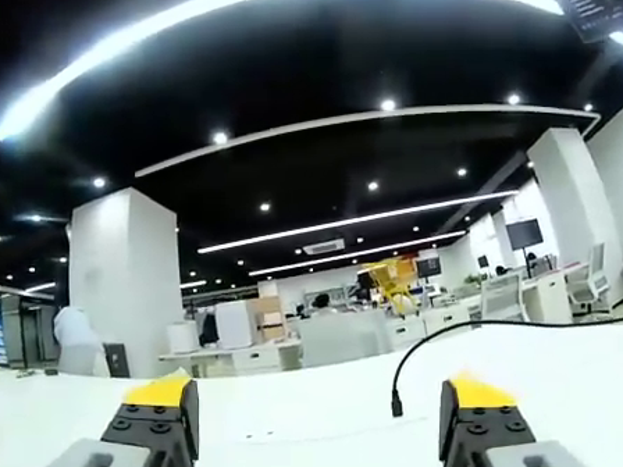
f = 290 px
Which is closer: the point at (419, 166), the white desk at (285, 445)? The white desk at (285, 445).
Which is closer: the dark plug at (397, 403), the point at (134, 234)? The dark plug at (397, 403).
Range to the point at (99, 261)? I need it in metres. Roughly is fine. 2.60 metres.
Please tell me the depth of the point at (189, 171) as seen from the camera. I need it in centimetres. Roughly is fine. 357 centimetres.
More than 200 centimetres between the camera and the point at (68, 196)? Yes.
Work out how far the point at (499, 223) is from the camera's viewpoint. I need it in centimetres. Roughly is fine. 533 centimetres.
